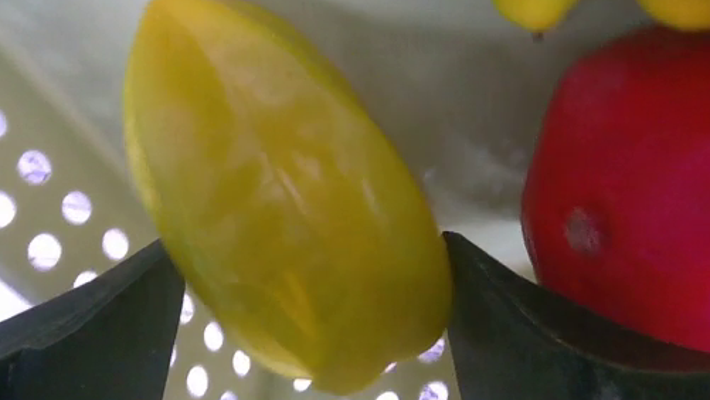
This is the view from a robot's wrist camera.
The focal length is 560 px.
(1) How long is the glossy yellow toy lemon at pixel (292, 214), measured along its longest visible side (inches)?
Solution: About 3.3 in, I think.
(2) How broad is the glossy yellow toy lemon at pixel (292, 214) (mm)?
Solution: I'd say 49 mm.
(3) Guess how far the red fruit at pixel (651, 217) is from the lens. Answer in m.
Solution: 0.083 m, roughly.
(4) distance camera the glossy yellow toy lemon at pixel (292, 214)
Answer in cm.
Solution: It's about 9.8 cm away.
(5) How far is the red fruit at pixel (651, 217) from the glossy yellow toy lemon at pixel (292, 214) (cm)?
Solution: Looks like 5.7 cm.
